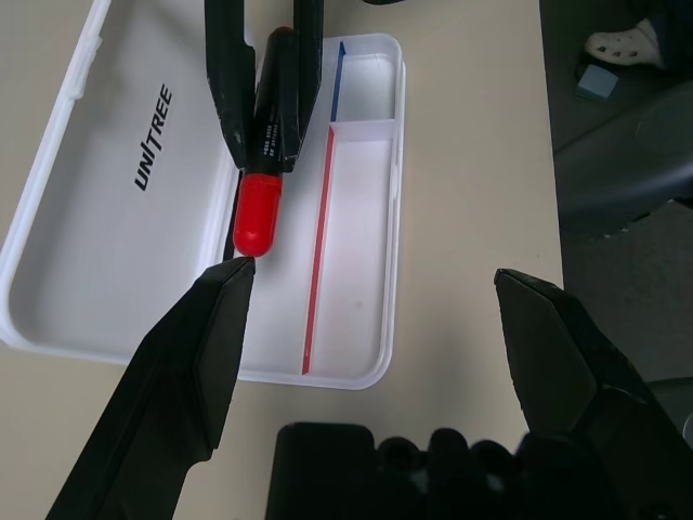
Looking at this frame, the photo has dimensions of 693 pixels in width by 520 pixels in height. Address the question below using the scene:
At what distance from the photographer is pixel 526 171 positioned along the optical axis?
0.214 m

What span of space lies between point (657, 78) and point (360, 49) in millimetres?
1126

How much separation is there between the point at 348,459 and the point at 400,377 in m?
0.136

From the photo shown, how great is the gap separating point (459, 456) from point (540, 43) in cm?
24.9

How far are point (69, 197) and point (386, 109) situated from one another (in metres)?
0.163

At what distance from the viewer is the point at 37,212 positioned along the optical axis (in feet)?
0.463

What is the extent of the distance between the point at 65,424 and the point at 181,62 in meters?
0.190

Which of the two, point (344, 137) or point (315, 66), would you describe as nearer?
point (315, 66)

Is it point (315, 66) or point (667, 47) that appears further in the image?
point (667, 47)

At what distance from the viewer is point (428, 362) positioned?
192 millimetres

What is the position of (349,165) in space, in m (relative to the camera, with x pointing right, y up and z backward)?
(0.002, 0.053, -0.233)

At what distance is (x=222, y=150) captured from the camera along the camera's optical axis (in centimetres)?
23.5

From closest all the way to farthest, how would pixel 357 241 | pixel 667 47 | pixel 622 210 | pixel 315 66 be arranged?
pixel 315 66, pixel 357 241, pixel 622 210, pixel 667 47

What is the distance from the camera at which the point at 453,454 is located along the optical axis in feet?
0.202

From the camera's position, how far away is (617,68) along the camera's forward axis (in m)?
1.065

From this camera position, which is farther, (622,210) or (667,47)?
(667,47)

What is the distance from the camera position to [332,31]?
0.273 meters

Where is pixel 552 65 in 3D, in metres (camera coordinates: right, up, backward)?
(0.543, 0.517, -1.114)

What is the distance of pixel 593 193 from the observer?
386mm

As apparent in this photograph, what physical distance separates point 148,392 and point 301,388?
13.1cm

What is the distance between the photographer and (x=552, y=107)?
3.529 feet

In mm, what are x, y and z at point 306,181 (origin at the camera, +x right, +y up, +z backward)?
(-21, 44, -233)

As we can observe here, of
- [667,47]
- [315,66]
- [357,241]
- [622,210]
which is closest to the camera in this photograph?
[315,66]
